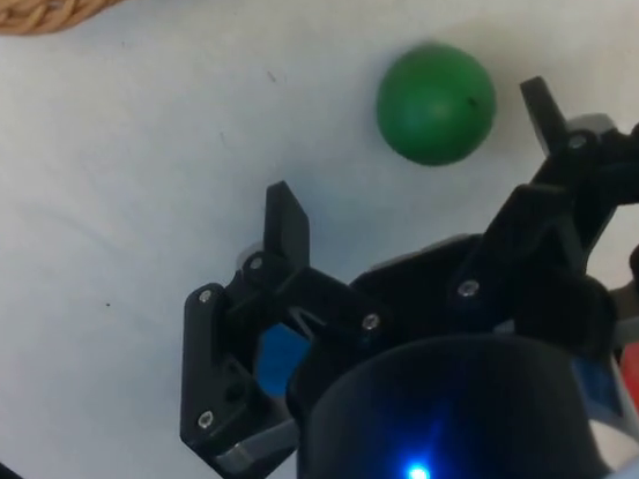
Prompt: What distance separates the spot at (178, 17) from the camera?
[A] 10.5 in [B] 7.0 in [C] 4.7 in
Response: A

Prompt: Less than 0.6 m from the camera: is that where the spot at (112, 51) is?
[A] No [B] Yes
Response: B

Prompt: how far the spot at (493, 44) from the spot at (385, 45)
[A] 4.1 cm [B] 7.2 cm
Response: A

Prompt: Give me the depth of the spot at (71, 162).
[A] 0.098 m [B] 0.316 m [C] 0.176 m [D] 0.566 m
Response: B

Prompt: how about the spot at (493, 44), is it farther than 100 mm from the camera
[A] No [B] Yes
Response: B

